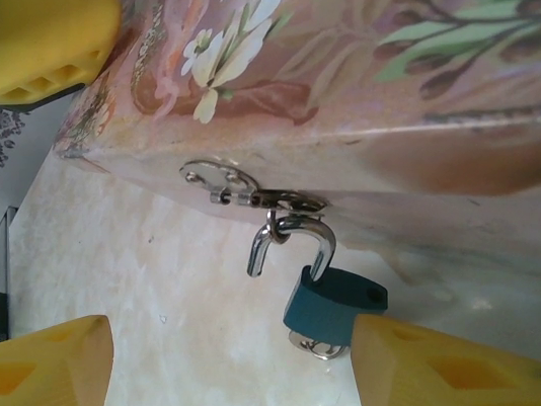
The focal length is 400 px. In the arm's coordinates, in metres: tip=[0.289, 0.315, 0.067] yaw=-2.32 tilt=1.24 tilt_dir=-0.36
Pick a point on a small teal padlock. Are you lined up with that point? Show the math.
Small teal padlock: at (327, 299)
Spot straight below the gripper: (325, 356)
Gap right in the picture ≈ 0.011 m
Gap up in the picture ≈ 0.012 m
Picture right, in the arm's axes = (cos(yaw), sin(yaw)) = (cos(-2.32), sin(-2.32)) = (-0.681, -0.732)
Picture up, in the arm's axes = (-sin(yaw), cos(yaw)) = (0.732, -0.681)
Move = gap right × picture right + gap up × picture up = 0.011 × (-0.681, -0.732) + 0.012 × (0.732, -0.681) = (0.001, -0.016) m
Goal = tip + move = (0.289, 0.315) + (0.001, -0.016) = (0.290, 0.299) m
Distance to move = √(0.001² + (-0.016)²) = 0.016 m
Lined up (within 0.02 m)? 0.016 < 0.02, so yes
